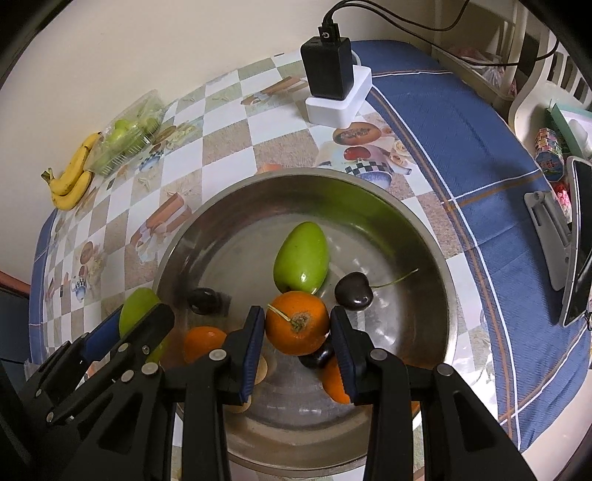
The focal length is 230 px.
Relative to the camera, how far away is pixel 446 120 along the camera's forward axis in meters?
0.20

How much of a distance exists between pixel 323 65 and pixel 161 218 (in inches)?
9.61

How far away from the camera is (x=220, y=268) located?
196mm

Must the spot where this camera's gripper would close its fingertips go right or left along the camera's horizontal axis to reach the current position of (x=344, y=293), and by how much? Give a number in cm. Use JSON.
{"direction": "right", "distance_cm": 3.2}

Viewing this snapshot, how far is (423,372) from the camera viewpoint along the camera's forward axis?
70 mm

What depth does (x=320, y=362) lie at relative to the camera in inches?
5.45

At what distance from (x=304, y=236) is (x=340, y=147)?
11.9 cm

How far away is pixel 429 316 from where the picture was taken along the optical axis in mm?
133

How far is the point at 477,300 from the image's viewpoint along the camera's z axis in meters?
0.14

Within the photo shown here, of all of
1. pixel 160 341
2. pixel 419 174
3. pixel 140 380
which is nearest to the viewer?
pixel 140 380

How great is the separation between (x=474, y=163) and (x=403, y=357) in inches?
8.32

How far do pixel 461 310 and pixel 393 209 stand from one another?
9.9 centimetres

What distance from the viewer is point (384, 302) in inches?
6.23

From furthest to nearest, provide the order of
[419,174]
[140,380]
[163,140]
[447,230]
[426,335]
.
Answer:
[163,140] → [419,174] → [447,230] → [426,335] → [140,380]

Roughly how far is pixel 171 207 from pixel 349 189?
20.3cm

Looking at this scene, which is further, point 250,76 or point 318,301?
point 250,76

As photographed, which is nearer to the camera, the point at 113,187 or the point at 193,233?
the point at 193,233

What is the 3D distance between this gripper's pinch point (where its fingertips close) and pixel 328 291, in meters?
0.05

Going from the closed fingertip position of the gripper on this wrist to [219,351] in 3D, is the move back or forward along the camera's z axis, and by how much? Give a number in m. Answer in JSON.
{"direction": "back", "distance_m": 0.050}

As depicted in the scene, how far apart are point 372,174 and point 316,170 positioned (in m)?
0.06

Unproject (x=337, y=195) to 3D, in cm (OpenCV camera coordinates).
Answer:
(3.4, -4.6, 17.3)

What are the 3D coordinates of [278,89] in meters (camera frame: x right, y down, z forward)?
(-0.024, -0.242, 0.268)

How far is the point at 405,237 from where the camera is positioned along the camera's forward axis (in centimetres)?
14.8

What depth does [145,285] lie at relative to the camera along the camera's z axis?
0.705ft

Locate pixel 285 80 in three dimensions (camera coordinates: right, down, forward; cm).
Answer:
(-1.5, -26.8, 27.3)

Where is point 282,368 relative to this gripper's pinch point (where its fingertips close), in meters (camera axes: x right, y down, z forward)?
(-0.011, 0.052, 0.032)

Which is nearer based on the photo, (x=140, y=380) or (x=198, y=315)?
(x=140, y=380)
